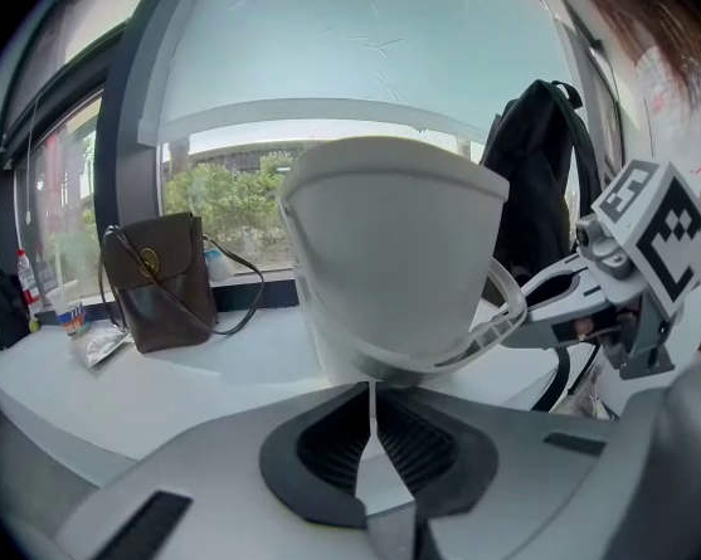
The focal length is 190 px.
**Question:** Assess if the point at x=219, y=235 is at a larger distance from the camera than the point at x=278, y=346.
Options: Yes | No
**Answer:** Yes

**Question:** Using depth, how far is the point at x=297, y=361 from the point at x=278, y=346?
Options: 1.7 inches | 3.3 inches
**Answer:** 1.7 inches

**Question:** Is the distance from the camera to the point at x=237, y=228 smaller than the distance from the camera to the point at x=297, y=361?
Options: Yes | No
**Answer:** No

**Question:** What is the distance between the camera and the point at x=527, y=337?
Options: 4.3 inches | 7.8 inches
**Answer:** 4.3 inches

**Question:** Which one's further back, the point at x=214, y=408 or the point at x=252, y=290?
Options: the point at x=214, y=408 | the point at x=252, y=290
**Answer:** the point at x=252, y=290

